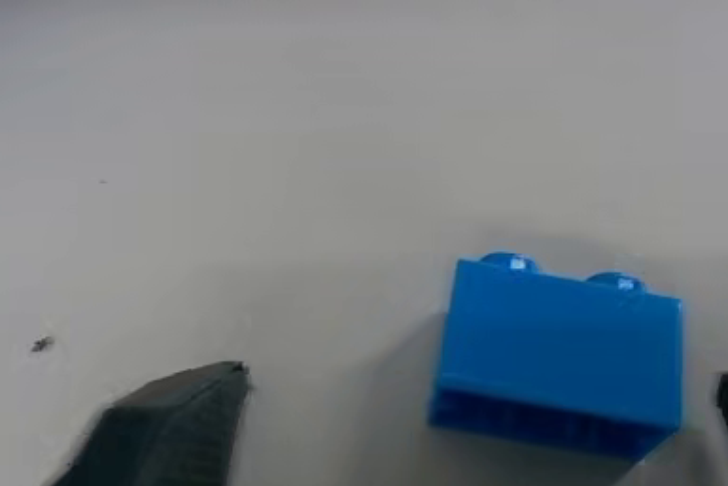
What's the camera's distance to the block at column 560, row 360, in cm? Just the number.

9.4

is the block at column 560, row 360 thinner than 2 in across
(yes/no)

yes

